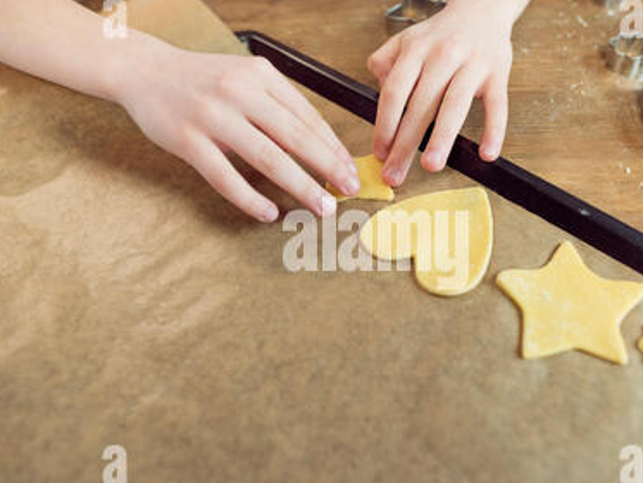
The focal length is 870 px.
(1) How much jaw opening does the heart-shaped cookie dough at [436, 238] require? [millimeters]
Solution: 71 mm
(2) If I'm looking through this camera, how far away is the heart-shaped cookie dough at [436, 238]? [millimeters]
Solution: 472 mm
